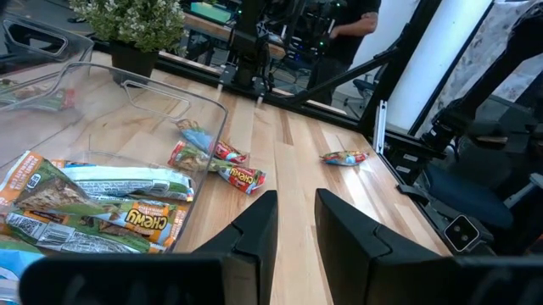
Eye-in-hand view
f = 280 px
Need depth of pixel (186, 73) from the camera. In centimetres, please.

Approximately 73.1 cm

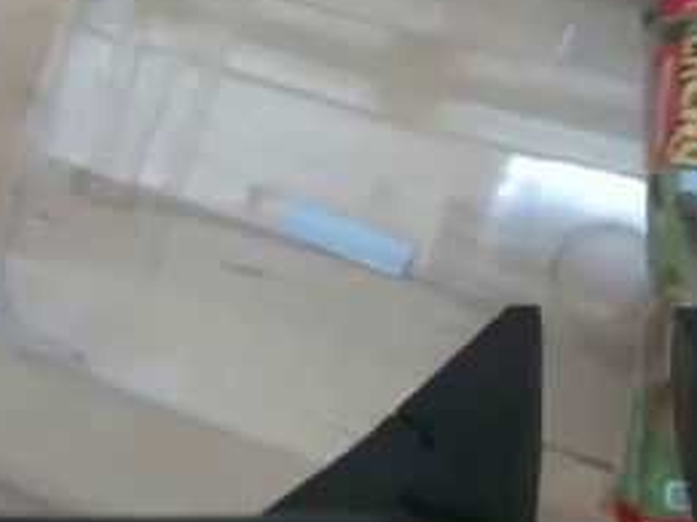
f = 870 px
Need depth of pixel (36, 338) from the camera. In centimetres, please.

Approximately 27.4 cm

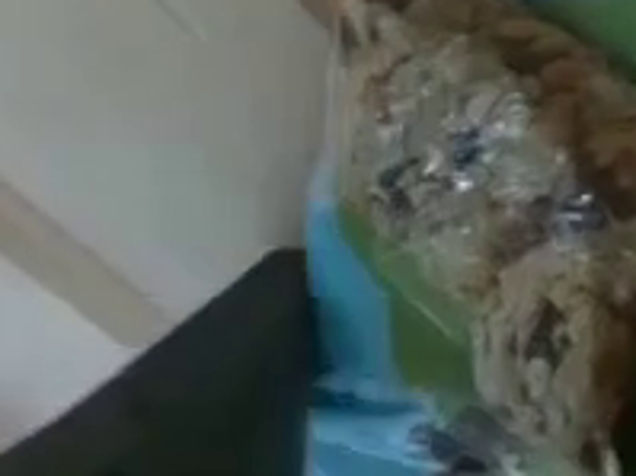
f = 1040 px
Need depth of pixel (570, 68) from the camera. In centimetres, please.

Approximately 7.4 cm

